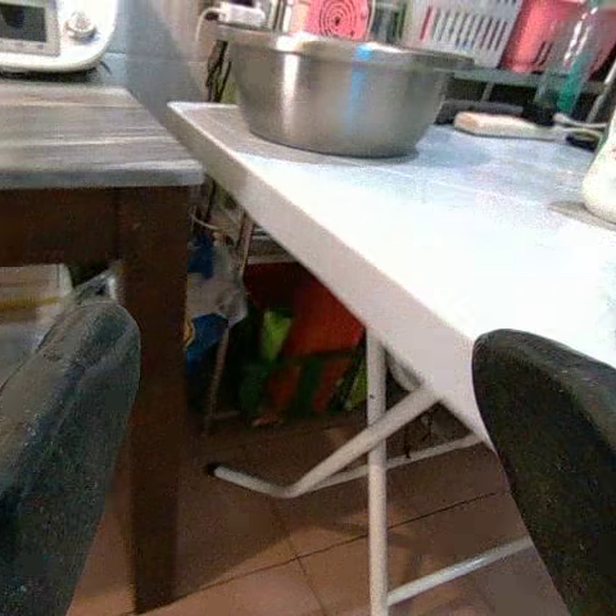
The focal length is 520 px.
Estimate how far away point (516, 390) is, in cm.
8.5
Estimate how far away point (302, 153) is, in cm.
52.1
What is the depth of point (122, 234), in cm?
45.0
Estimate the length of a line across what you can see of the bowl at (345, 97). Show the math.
Real size ≈ 21.3 cm
Opposite edges: (236, 83), (438, 109)
Size in pixels = √((438 − 236)² + (109 − 83)²) = 204 px
